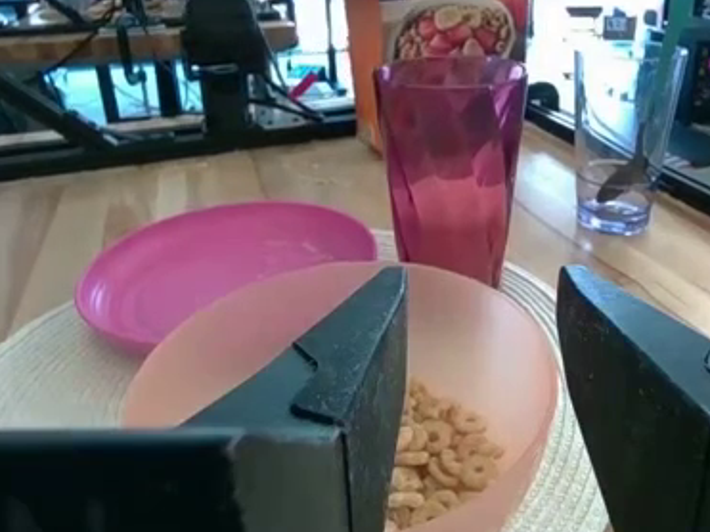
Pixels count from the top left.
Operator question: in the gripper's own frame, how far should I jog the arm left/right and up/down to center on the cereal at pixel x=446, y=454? left 0.3 in; down 5.5 in
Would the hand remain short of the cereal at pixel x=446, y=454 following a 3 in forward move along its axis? yep
